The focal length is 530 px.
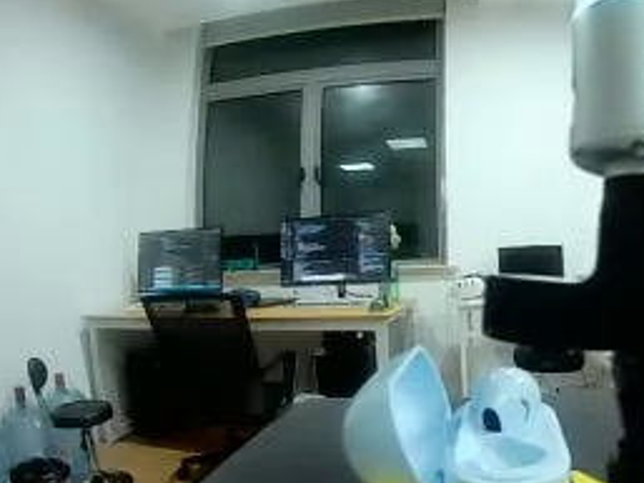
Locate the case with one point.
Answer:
[492,471]

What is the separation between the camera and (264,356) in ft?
7.926

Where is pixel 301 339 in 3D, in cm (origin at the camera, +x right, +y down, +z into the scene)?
(-10.1, 43.7, 239.4)

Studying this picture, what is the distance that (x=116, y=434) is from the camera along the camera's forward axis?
8.464ft

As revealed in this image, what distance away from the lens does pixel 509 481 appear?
0.084 metres

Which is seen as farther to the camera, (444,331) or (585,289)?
(444,331)

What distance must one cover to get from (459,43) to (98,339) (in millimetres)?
2513

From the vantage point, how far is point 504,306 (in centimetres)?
21.4

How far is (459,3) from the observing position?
2792 millimetres

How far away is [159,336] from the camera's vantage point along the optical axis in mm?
1907

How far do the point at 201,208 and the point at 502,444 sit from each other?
342.1 centimetres

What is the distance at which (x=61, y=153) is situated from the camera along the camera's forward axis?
240.4cm

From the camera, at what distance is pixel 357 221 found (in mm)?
2506

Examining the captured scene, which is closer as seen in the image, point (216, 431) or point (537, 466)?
point (537, 466)

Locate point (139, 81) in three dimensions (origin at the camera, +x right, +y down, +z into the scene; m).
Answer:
(-1.164, -0.942, 2.974)

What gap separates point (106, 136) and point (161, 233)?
650mm

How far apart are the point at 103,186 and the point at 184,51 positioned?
45.58 inches

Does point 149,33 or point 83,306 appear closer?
point 83,306
